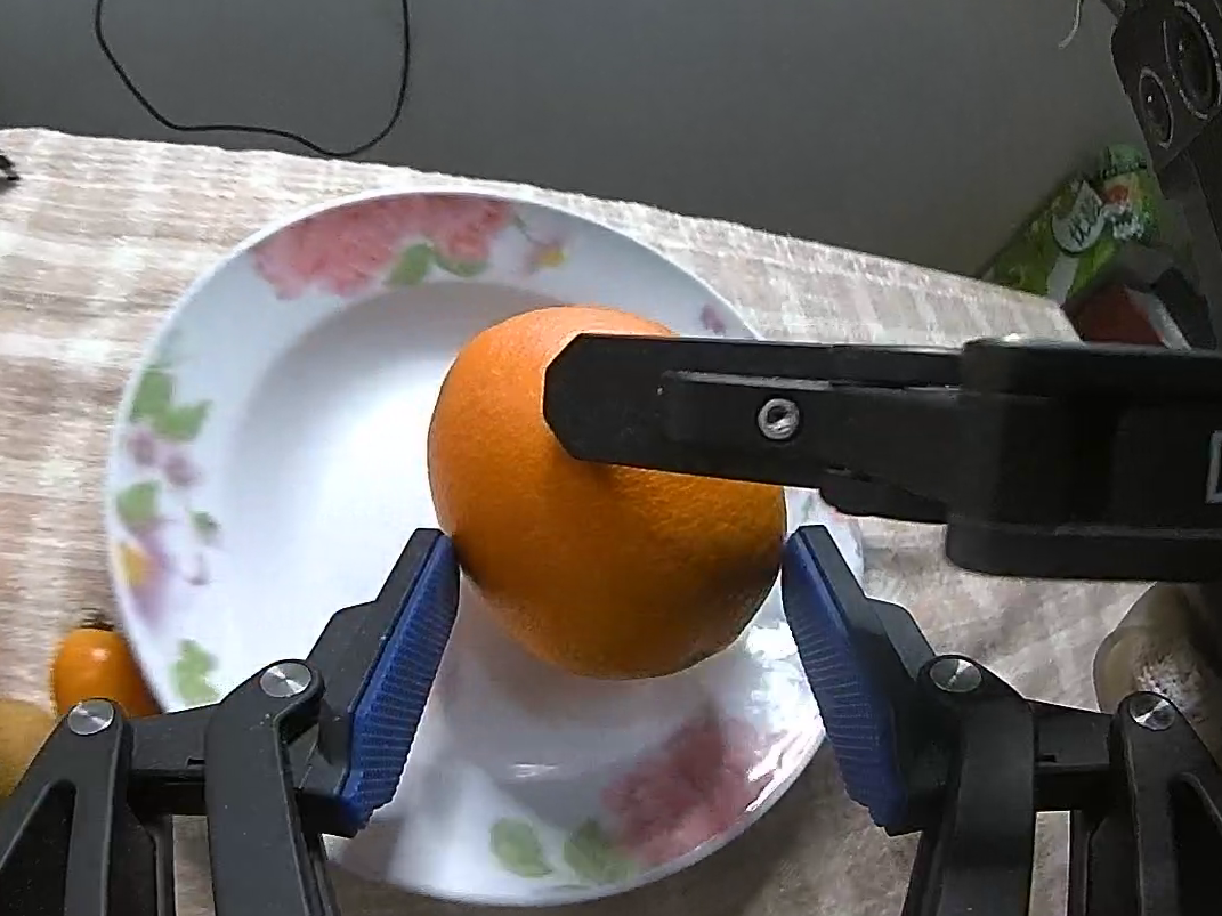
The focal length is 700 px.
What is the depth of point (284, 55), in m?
0.43
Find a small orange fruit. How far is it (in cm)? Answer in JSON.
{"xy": [612, 570], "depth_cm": 10.2}
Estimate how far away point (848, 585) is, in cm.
9.7
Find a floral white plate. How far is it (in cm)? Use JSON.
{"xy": [269, 488], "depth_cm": 14.4}
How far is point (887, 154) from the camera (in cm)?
64.8
